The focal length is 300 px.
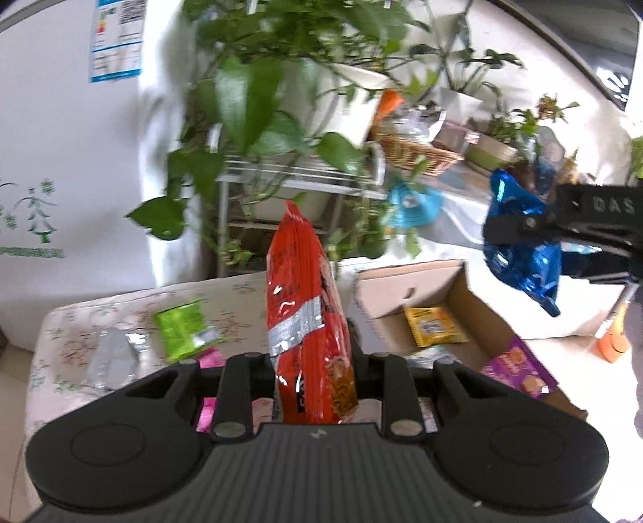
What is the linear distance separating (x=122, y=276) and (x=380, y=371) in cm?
39.2

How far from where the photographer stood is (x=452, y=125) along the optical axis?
631 millimetres

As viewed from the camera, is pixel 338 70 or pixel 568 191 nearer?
pixel 568 191

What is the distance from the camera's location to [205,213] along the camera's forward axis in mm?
624

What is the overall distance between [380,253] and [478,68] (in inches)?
21.96

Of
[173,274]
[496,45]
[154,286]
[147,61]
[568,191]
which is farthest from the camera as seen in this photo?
[496,45]

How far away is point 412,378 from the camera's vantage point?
84 mm

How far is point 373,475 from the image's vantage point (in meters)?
0.04

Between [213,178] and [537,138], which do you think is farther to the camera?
[537,138]

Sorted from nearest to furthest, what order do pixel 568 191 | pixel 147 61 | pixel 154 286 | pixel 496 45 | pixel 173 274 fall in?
pixel 568 191
pixel 147 61
pixel 154 286
pixel 173 274
pixel 496 45

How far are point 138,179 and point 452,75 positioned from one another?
745mm

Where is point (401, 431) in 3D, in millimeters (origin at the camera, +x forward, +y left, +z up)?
(59, -19, -37)

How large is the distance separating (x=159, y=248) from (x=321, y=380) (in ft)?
1.18

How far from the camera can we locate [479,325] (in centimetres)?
38.1

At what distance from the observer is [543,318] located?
764mm

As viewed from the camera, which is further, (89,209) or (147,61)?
(89,209)

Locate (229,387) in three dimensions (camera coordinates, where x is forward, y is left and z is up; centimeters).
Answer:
(7.8, 2.5, -3.3)

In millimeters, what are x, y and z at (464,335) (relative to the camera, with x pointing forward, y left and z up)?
(380, -206, -92)

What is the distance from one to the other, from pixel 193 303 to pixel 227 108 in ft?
0.79

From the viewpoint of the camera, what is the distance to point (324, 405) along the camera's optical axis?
8.3 cm

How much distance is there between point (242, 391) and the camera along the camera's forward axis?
3.02 inches

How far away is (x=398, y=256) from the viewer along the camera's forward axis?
55.9 cm

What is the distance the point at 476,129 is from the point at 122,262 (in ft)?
2.81
